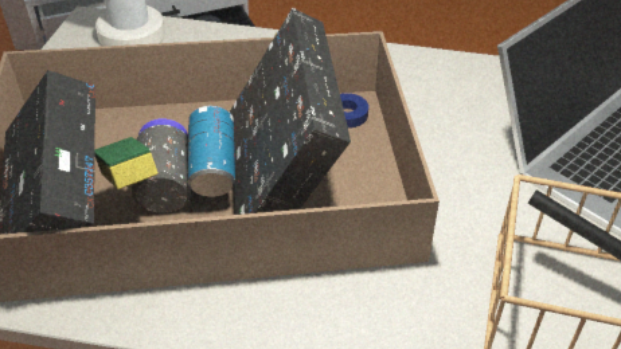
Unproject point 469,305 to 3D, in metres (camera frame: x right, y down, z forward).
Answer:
(0.211, 0.173, 0.946)

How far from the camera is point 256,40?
1189mm

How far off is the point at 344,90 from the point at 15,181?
566mm

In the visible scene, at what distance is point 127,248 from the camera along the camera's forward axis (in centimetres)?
91.4

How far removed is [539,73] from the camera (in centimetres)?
109.9

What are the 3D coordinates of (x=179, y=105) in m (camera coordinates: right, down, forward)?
(-0.222, -0.117, 1.253)

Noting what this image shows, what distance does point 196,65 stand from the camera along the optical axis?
1.21m

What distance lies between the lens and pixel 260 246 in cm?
93.9

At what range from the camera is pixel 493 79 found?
4.313ft

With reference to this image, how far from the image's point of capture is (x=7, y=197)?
3.191 feet

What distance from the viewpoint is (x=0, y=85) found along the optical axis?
111.3cm
